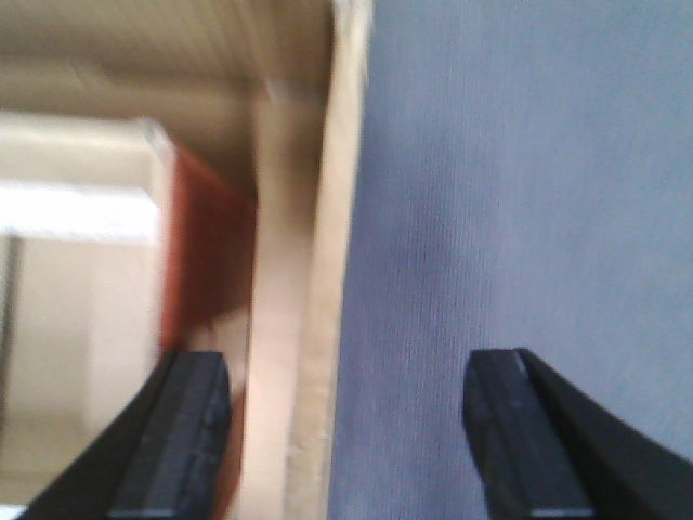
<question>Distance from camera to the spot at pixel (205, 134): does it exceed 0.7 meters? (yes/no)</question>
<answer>No</answer>
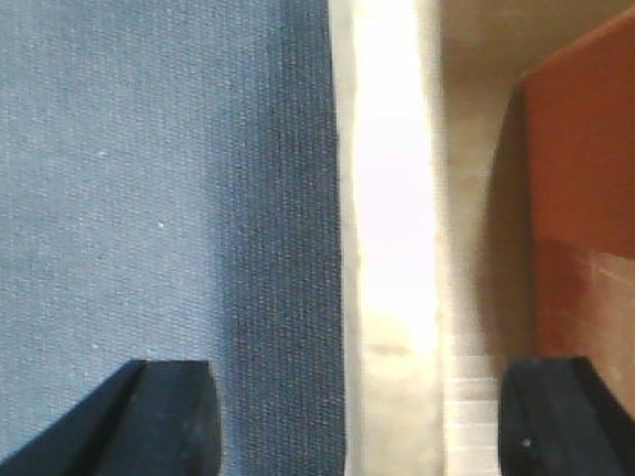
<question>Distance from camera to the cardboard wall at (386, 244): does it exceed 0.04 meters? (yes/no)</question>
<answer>Yes</answer>
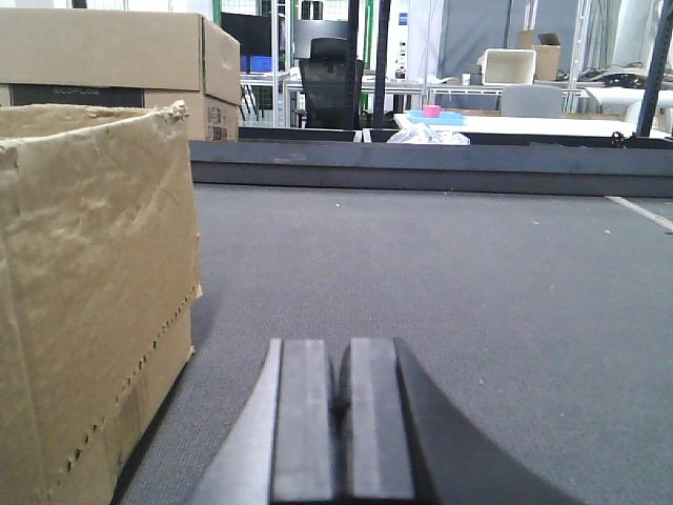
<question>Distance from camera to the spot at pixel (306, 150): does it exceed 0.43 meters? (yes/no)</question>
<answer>Yes</answer>
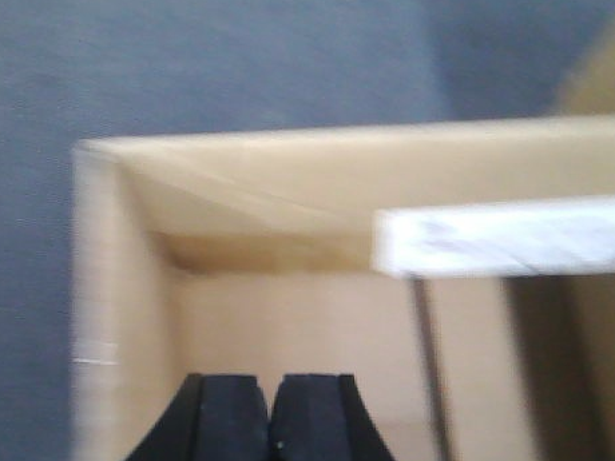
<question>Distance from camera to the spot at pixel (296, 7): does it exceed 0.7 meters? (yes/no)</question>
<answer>No</answer>
